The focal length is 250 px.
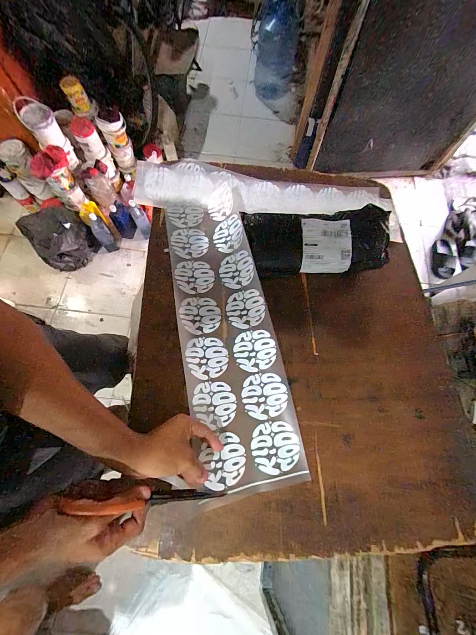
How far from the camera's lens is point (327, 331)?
0.510m

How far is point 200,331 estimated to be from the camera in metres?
0.471

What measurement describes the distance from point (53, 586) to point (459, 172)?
316.8 cm

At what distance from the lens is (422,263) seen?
1.524m

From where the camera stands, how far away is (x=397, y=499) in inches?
16.11

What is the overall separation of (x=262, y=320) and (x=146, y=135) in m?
1.818

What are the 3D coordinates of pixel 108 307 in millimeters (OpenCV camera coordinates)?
(-700, -55, 1369)

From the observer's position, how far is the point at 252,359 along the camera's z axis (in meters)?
0.466

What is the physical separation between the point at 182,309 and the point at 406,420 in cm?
45.8

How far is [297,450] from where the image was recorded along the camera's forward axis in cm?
41.6

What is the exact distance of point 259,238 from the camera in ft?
1.665

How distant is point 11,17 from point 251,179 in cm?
154.3

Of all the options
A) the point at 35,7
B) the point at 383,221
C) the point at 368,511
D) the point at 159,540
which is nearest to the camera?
the point at 159,540

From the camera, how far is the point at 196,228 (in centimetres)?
56.1

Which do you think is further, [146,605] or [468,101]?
[468,101]

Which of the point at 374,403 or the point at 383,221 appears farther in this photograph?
the point at 383,221

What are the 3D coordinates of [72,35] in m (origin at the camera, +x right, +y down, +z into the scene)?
(-0.819, -1.396, 1.258)

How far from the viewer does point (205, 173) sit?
623mm

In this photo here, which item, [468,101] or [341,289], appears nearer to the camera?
[341,289]

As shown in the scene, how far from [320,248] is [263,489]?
0.438 m

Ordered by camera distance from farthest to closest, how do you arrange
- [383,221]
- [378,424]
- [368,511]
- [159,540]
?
[383,221], [378,424], [368,511], [159,540]

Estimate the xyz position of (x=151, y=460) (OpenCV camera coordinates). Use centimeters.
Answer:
(-10.3, 17.0, 30.3)

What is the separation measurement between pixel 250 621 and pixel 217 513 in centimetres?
103.0
